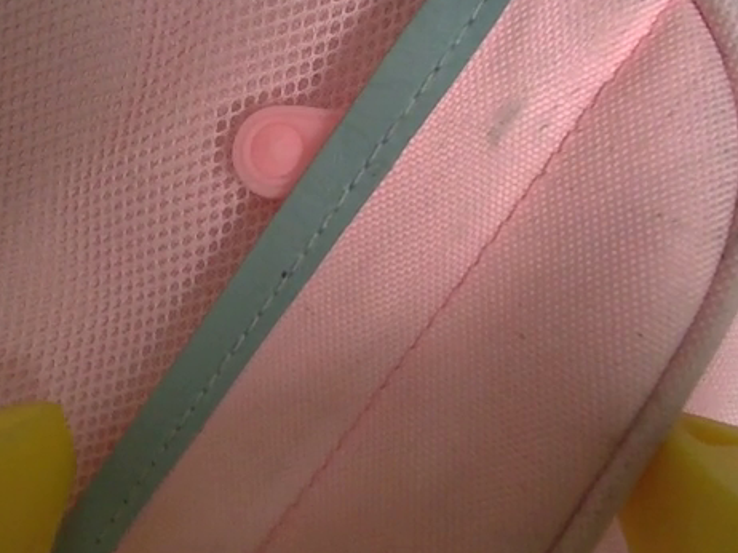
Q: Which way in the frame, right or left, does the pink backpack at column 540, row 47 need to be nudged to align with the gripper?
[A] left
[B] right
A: A
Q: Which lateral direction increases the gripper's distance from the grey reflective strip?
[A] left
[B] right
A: A
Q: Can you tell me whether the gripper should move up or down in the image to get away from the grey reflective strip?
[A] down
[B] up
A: A
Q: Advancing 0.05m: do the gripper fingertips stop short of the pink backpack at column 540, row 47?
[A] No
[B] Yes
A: A
